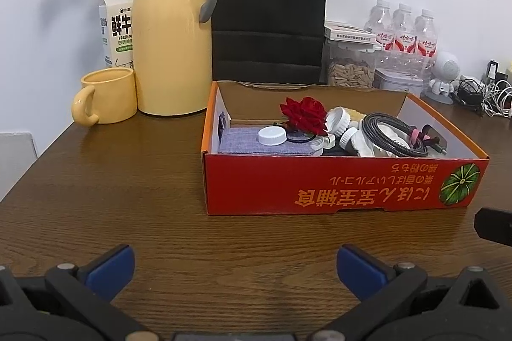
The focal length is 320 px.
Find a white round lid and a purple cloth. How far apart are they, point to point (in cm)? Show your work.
White round lid: pixel (270, 135), depth ≈ 34.1 cm
Purple cloth: pixel (239, 140), depth ≈ 35.1 cm
Offset across the image ≈ 3.4 cm
Depth offset = 35.1 - 34.1 = 1.0 cm
Straight-line distance = √(offset across the image² + depth offset²) = √(3.4² + 1.0²) = 3.5 cm
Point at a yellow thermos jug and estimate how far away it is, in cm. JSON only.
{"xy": [173, 8], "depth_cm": 44.8}
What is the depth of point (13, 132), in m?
0.85
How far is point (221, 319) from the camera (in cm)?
22.0
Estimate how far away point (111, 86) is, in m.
0.49
